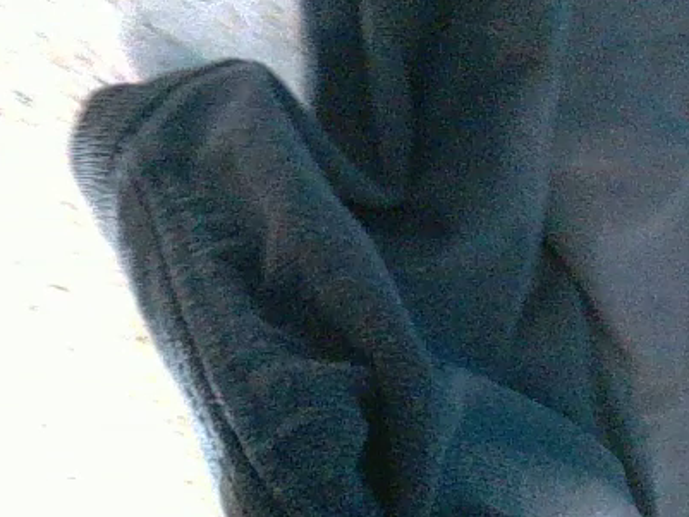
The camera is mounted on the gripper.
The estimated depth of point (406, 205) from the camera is 21.9 cm.
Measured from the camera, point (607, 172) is 24.9 cm away.
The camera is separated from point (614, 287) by 26.7 cm.
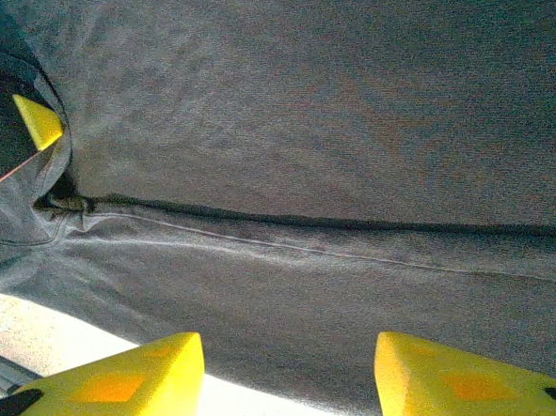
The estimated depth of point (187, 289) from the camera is 24.6 cm.
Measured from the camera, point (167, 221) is 23.2 cm away.
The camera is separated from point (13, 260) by 36.3 cm.
